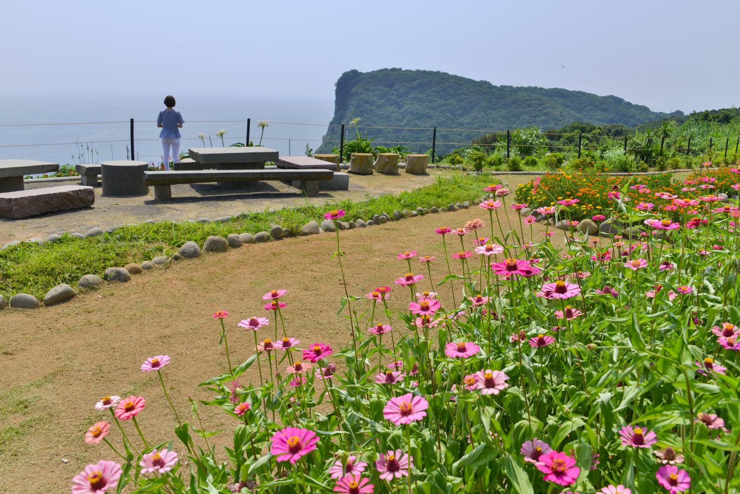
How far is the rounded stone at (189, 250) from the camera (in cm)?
543.8
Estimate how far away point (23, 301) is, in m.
4.26
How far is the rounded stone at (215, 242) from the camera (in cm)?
561.7
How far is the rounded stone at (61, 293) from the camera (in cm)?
435.5
